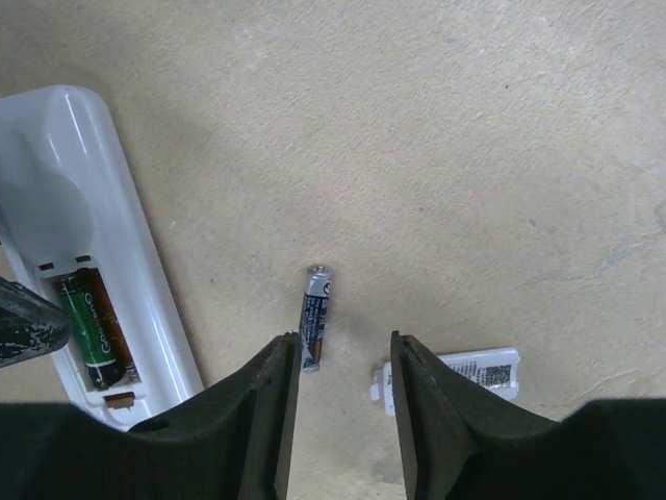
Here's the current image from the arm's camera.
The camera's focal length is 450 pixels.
[request] How far back from the lens is the surface at [329, 92]? Give it in metres. Roughly is fine.
[reply] about 0.16 metres
[request] Checking: how far is the surface at [222, 236] from my camera right now? Give it in metres. Roughly is fine.
[reply] about 0.17 metres
[request] How far is the surface at [57, 270] from where the picture was taken? Give it in metres. Roughly is fine.
[reply] about 0.16 metres
[request] i need the depth for the surface at [66, 233]
Give it in metres. Roughly is fine.
[reply] about 0.16 metres
[request] Find the depth of the surface at [470, 88]. Give it in metres. Roughly is fine.
[reply] about 0.16 metres
[request] i need the depth for the surface at [344, 149]
Give it in metres. Roughly is fine.
[reply] about 0.16 metres
[request] I want to know how far the surface at [153, 340] is from the camera. Give it in metres. Roughly is fine.
[reply] about 0.16 metres
